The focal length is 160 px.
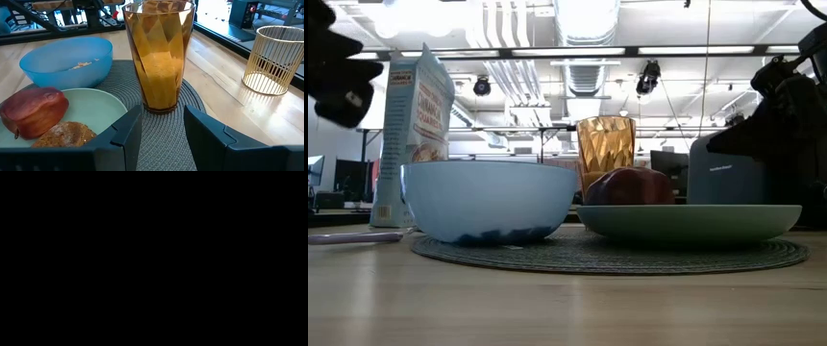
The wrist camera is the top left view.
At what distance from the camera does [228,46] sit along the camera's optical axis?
0.47m

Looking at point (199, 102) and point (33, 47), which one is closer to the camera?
point (199, 102)

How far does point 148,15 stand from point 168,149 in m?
0.17

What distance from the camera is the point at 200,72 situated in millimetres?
371

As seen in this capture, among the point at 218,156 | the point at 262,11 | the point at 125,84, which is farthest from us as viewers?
the point at 262,11

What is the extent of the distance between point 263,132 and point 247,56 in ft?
0.79

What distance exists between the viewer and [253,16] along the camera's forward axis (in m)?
2.68

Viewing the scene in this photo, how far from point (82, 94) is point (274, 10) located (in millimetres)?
3305

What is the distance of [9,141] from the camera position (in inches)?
8.34

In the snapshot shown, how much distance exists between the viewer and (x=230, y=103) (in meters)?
0.29

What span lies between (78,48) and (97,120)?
0.729 ft

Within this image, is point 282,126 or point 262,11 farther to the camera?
point 262,11

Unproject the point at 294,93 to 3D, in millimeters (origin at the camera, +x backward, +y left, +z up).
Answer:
(-301, -261, -15)

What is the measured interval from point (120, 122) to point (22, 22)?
29.58 inches

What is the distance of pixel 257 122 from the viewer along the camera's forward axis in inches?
9.86

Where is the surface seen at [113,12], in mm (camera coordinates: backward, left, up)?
(-680, 160, 302)

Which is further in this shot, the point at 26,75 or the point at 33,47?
the point at 33,47

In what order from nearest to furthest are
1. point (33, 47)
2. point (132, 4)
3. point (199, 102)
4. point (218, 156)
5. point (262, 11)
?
1. point (218, 156)
2. point (132, 4)
3. point (199, 102)
4. point (33, 47)
5. point (262, 11)

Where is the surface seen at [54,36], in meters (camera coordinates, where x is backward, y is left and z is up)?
(-0.582, 0.348, 0.174)

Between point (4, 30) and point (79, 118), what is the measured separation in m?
0.59

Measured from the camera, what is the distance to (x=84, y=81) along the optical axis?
289mm

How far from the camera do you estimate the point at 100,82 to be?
337 millimetres

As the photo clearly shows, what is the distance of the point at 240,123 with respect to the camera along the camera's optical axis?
25.1 cm
